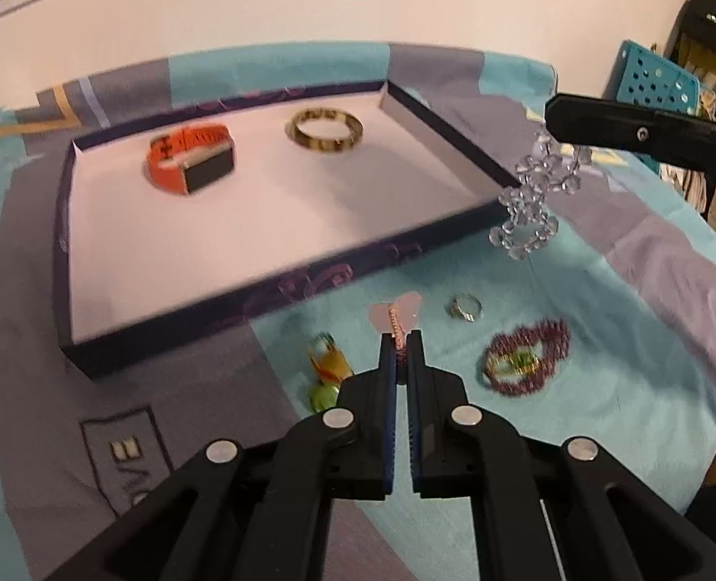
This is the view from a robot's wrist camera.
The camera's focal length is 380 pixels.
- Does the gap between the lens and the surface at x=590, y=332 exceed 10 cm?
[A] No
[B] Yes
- [B] Yes
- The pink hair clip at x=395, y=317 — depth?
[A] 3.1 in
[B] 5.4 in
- [B] 5.4 in
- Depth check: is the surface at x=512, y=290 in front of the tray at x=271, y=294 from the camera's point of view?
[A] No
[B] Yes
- [A] No
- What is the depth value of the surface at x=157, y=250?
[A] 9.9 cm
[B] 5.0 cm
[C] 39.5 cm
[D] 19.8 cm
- [D] 19.8 cm
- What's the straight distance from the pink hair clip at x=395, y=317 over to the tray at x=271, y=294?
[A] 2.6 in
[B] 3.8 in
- [A] 2.6 in
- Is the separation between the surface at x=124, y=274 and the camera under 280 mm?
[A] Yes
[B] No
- [A] Yes
